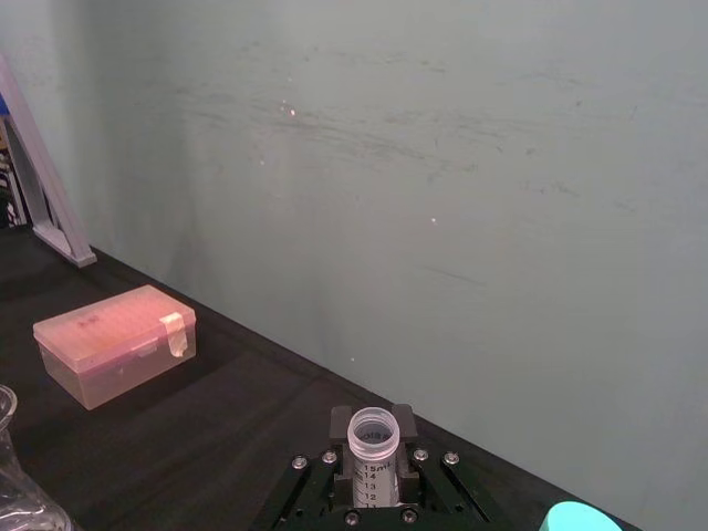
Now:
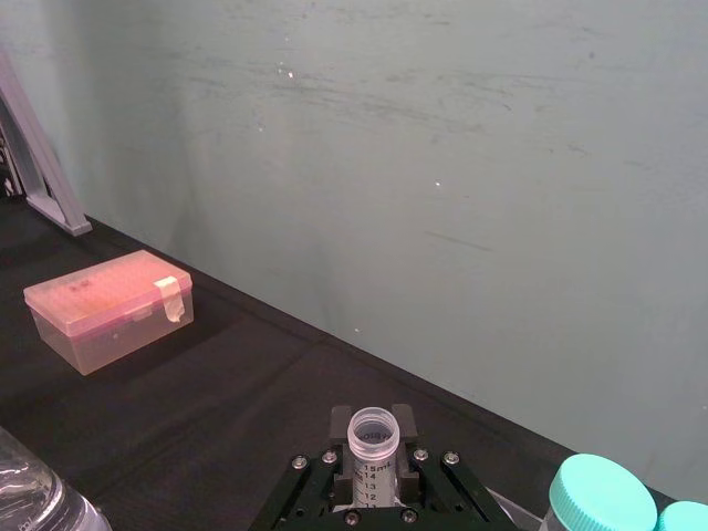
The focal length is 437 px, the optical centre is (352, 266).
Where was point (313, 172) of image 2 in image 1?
[313, 205]
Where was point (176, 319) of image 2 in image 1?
[179, 354]
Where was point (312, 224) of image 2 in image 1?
[311, 255]
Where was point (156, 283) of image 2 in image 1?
[162, 319]
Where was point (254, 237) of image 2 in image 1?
[254, 266]
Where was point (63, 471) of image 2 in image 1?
[67, 508]
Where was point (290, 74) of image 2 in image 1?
[292, 112]
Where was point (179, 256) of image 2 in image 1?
[180, 287]
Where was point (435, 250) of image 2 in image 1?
[431, 283]
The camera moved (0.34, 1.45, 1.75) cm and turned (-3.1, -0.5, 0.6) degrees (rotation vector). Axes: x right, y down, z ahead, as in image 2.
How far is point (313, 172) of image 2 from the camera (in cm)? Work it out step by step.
Same point in image 1: (313, 205)
Lens distortion: small
With the camera's turn undone = (313, 205) rotated by (3.1, 0.5, -0.6) degrees = (316, 181)
Parallax in y = 181 - 172 = 9 px, too small to triangulate
Depth by eye: about 83.6 cm
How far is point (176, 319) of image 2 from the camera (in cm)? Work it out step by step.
Same point in image 1: (179, 354)
Lens distortion: small
With the camera's turn undone = (179, 354) rotated by (3.1, 0.5, -0.6) degrees = (186, 331)
Parallax in y = 331 - 319 = 12 px
Pixels from centre = 331 - 266 = 65 px
Depth = (focal length * move down - pixels from centre * move ahead) / parallax = (437 * 1.45 - 65 * 1.75) / 12 = (633.65 - 113.75) / 12 = 519.9 / 12 = 43.3 cm
